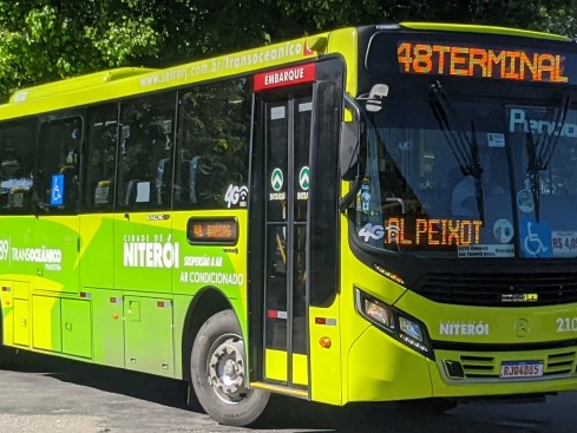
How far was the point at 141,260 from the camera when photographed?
1140cm

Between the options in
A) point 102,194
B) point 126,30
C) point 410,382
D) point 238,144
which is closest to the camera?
point 410,382

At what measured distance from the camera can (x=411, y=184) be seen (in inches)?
338

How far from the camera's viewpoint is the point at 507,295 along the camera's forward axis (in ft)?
28.7

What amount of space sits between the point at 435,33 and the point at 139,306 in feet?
13.7

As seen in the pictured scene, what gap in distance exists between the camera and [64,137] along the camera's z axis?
42.6 feet

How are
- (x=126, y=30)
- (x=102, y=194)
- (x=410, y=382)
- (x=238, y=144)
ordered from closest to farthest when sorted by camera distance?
(x=410, y=382) → (x=238, y=144) → (x=102, y=194) → (x=126, y=30)

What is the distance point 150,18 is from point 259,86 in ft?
21.9

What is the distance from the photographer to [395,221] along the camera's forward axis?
856 centimetres

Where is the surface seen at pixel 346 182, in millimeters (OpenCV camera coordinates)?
(423, -250, 8651)

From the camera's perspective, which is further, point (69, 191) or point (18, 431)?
point (69, 191)

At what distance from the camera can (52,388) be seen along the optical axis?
12873 mm

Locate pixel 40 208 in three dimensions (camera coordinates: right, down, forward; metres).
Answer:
(-2.83, -0.09, 13.42)

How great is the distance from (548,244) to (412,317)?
1300 millimetres

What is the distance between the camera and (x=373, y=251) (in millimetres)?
8494

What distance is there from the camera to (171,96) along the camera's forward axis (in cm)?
1107

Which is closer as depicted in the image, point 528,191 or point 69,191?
point 528,191

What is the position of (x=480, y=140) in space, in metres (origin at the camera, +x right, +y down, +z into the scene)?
(1.44, -0.57, 8.88)

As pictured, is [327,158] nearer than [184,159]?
Yes

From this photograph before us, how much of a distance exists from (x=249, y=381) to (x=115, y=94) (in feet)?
12.4

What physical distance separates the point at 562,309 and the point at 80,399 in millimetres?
5272

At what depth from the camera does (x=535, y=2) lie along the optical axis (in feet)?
54.9

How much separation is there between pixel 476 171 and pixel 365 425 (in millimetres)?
2911
